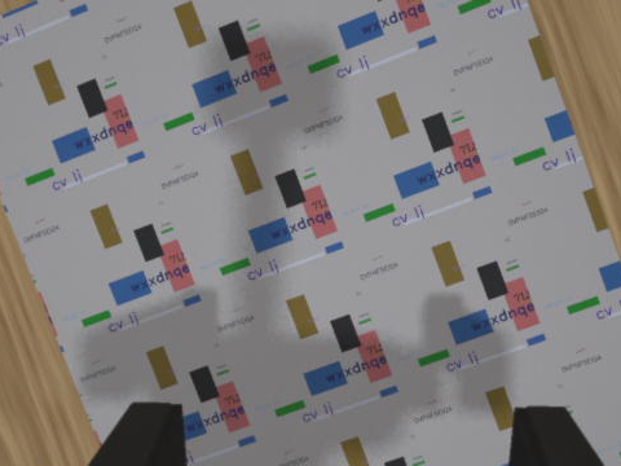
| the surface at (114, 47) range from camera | 256 millimetres. |
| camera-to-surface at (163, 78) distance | 254 millimetres. |
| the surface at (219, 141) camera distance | 253 millimetres. |
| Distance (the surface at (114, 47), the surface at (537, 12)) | 156 millimetres. |
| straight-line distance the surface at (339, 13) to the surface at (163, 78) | 69 millimetres. |
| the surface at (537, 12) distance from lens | 237 millimetres. |
